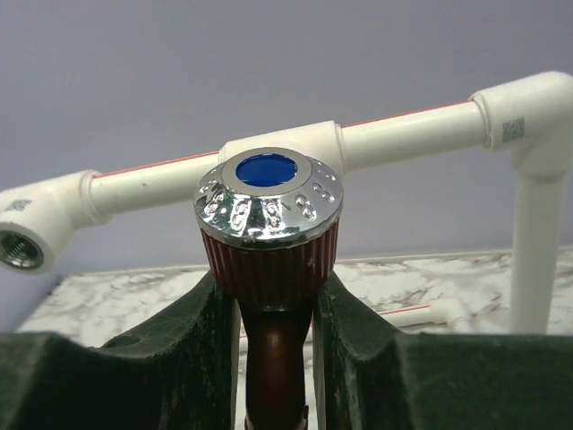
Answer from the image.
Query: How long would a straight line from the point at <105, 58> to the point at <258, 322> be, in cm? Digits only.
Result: 61.2
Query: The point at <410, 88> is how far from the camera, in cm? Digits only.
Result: 52.9
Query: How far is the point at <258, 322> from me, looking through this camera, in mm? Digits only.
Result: 106
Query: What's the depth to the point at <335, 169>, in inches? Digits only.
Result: 7.7
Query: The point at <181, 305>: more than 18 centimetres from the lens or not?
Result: No
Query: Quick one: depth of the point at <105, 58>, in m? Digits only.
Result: 0.588
